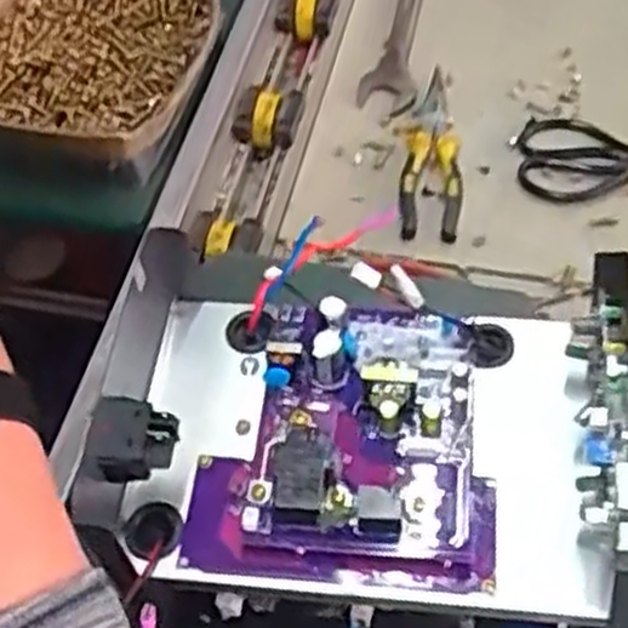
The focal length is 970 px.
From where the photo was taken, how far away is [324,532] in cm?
42.5

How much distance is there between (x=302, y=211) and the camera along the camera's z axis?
0.809 m

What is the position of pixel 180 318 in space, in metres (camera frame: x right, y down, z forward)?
(-0.070, 0.002, 0.504)

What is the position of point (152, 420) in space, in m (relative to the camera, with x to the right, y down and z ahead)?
(-0.069, 0.045, 0.414)

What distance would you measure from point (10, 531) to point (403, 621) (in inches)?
9.25

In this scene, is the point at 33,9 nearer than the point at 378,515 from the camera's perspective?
No

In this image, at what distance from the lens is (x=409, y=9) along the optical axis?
93.1cm

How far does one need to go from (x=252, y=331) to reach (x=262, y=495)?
97mm

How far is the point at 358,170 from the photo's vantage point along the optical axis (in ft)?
2.745

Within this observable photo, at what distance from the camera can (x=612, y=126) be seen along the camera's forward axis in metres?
0.844

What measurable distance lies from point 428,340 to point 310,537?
0.112m

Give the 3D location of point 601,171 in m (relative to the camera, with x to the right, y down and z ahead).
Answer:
(0.243, -0.120, 0.810)

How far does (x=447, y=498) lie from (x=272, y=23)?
56.9cm

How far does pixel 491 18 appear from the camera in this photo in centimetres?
95.0

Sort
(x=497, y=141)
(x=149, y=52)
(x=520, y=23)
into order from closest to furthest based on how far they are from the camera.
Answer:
(x=149, y=52) < (x=497, y=141) < (x=520, y=23)

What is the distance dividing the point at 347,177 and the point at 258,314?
1.167 ft

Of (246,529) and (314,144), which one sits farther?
(314,144)

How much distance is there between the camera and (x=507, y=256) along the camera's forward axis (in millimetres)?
784

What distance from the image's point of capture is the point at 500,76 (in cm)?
91.1

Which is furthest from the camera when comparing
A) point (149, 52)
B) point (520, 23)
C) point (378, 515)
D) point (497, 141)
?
point (520, 23)

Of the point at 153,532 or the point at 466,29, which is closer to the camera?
the point at 153,532

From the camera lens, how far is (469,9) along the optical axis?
37.85 inches

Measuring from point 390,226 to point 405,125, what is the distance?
115 mm
